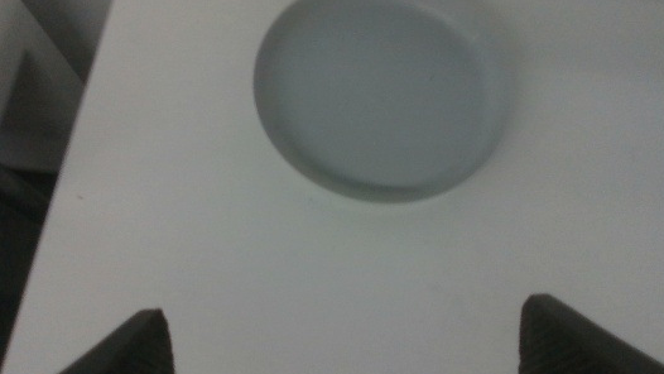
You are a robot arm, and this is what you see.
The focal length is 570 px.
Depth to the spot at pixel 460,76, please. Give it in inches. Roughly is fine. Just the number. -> 17
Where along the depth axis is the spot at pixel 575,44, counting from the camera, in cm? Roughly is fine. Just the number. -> 44
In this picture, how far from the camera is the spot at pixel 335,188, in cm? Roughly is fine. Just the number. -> 39
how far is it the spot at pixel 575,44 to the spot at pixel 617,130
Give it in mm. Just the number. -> 76
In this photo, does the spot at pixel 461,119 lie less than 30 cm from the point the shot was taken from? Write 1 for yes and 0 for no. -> 0
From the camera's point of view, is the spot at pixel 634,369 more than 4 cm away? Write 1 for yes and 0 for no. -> 1
